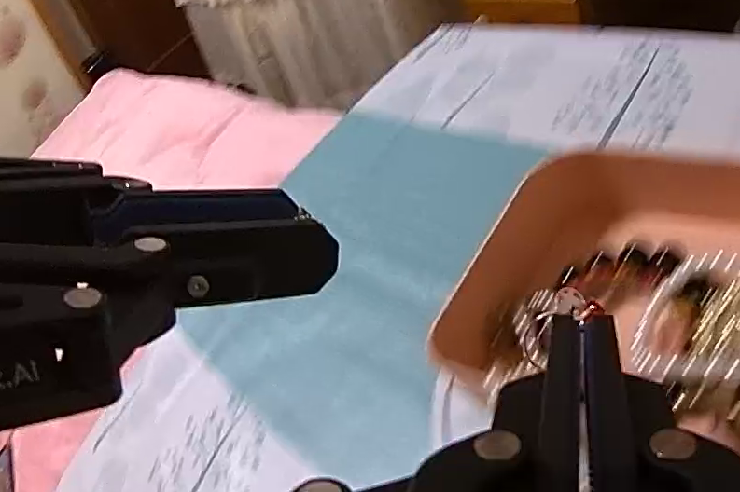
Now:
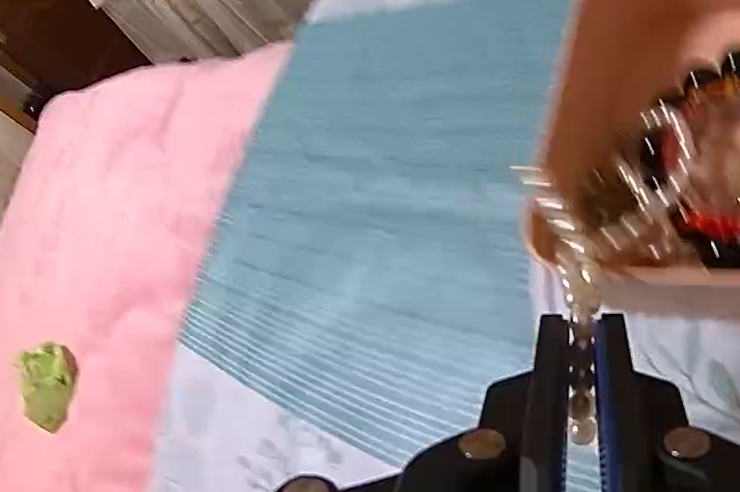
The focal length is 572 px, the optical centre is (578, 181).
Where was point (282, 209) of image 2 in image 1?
hidden
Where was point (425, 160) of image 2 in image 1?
[402, 251]
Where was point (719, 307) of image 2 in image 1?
hidden
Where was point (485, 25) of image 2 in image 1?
[481, 163]
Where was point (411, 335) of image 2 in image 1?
[348, 372]
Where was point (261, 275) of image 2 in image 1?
hidden
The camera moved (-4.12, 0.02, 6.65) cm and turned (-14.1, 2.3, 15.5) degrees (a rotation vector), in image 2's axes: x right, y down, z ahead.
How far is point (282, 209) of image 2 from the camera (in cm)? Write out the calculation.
Match in image 1: hidden, so can't triangulate
Estimated depth ~ 27.7 cm
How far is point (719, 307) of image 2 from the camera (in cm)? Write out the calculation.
Match in image 1: hidden, so can't triangulate
Estimated depth ~ 16.1 cm
